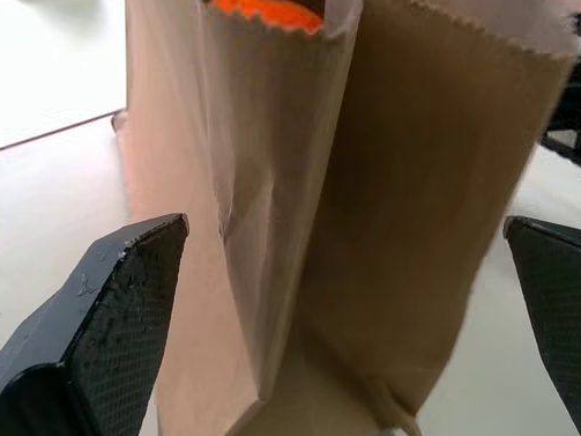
what's the real distance point column 230, row 287 to point column 110, row 172 ~168 mm
What's the distance from my viewpoint to point column 114, row 302? ~68 mm
Is point column 247, row 354 in front of point column 127, row 349, as seen from the camera? Yes or no? No
From the camera's viewpoint, is point column 110, row 172 closer in than point column 266, row 394? Yes or no? No
What's the camera's distance to point column 221, row 216? ~100 mm
Estimate how far from the lens point column 230, row 287 is. ~102 mm
Give me the direct distance from point column 114, row 302 to point column 266, row 394. ~47 mm
How far is point column 127, row 349 away from point column 247, row 354? ~34 mm
